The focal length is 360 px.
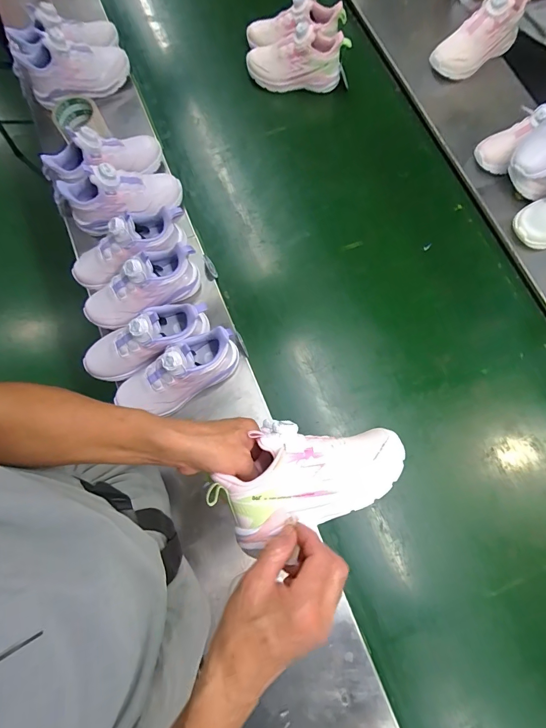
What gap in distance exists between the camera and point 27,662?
0.693 feet

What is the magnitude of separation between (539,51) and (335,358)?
1150 mm

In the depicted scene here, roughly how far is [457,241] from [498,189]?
13.7 cm

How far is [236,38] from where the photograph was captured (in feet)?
2.977

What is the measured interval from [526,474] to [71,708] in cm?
71.0

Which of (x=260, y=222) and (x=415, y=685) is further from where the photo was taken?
(x=260, y=222)

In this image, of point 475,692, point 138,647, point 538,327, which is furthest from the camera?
point 538,327

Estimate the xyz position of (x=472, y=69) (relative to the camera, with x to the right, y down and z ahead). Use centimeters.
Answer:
(46.2, -68.6, 84.3)

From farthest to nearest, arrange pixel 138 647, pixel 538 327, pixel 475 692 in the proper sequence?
1. pixel 538 327
2. pixel 475 692
3. pixel 138 647

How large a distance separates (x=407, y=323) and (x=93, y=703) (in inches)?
27.63

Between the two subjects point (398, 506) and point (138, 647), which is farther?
point (398, 506)

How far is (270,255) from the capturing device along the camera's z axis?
2.475 ft

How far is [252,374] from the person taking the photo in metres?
0.660

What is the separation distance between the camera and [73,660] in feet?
0.805

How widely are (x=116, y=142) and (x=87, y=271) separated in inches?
10.85

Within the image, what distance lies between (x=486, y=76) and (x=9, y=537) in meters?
1.204

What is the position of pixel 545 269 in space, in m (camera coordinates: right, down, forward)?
(0.538, -0.189, 0.715)

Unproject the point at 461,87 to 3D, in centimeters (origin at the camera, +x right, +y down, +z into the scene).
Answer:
(44.2, -65.1, 85.1)

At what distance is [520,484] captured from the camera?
634 mm

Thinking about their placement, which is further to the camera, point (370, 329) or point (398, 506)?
point (370, 329)

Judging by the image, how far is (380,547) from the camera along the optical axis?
0.614 meters

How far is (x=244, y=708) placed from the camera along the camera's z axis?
0.275 metres

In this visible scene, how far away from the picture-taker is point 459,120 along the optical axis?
2.700 feet
